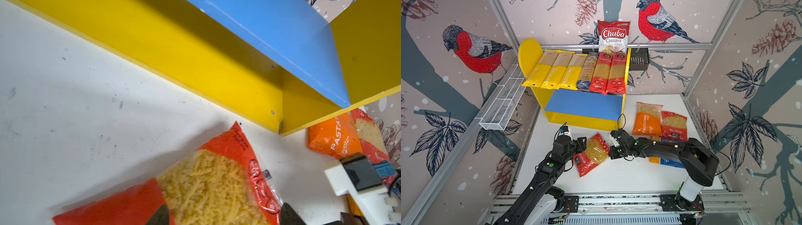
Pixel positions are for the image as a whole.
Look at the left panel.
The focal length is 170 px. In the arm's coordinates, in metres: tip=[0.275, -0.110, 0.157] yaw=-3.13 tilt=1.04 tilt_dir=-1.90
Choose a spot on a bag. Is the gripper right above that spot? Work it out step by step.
Bag: pixel (205, 202)
Where the gripper would land: (172, 211)
Error right in the image ~ 0.036 m
Error up in the image ~ 0.009 m
Image right, in the arm's axes = (cos(yaw), sin(yaw)) = (cos(-3.13), sin(-3.13)) = (-1.000, -0.012)
Image up, in the arm's axes = (-sin(yaw), cos(yaw)) = (0.012, -1.000)
Move = error right * image right + error up * image up = 0.036 * (-1.000, -0.012) + 0.009 * (0.012, -1.000) = (-0.036, -0.009) m
Target = tip + move = (0.275, -0.110) + (-0.036, -0.009) = (0.239, -0.119) m
Length of the move = sqrt((-0.036)**2 + (-0.009)**2) = 0.037 m
Lined up (within 0.02 m)? 0.037 >= 0.02, so no
